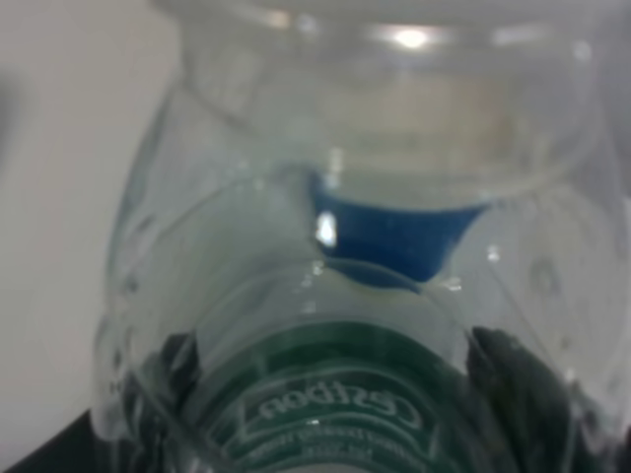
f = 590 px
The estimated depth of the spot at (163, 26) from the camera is 0.39 metres.
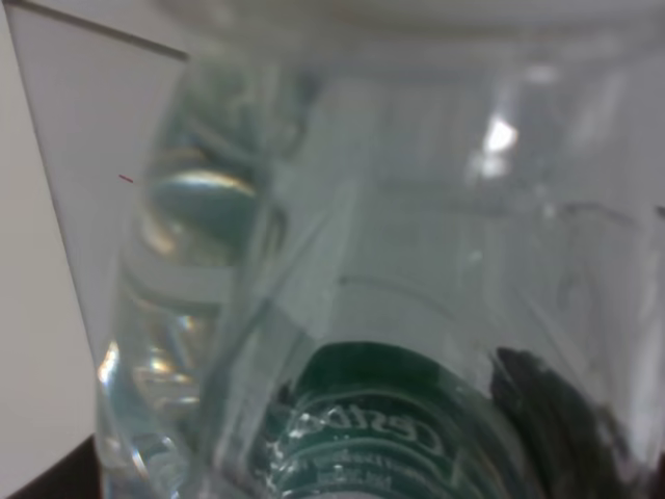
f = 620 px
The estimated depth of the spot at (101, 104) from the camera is 0.28 metres.
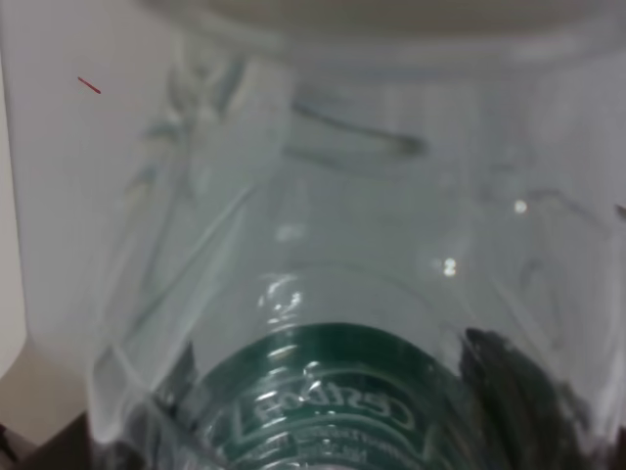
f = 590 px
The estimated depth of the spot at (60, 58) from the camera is 0.27 metres.
